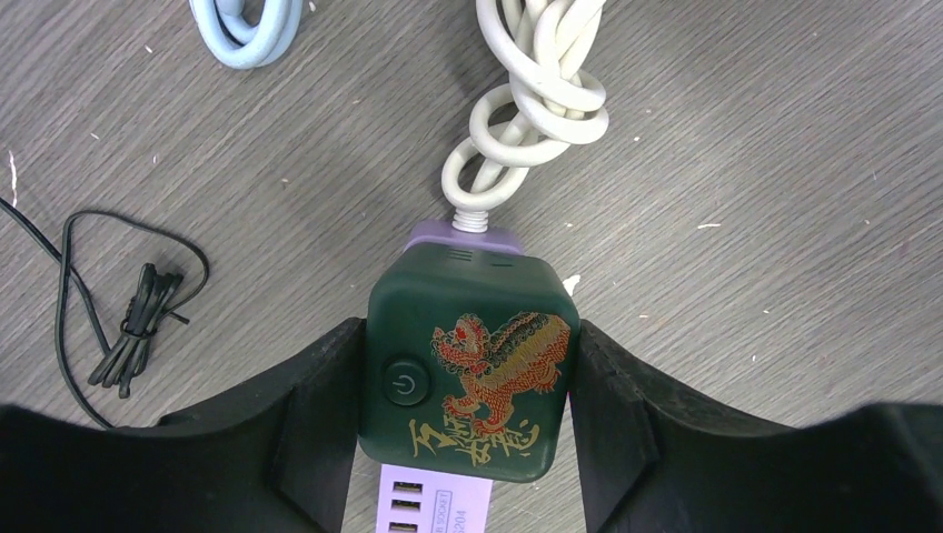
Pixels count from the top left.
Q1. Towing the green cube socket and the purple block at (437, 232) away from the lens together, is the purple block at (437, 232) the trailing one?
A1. no

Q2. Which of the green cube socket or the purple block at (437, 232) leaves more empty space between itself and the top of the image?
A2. the green cube socket

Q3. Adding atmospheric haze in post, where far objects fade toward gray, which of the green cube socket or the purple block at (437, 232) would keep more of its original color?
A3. the green cube socket

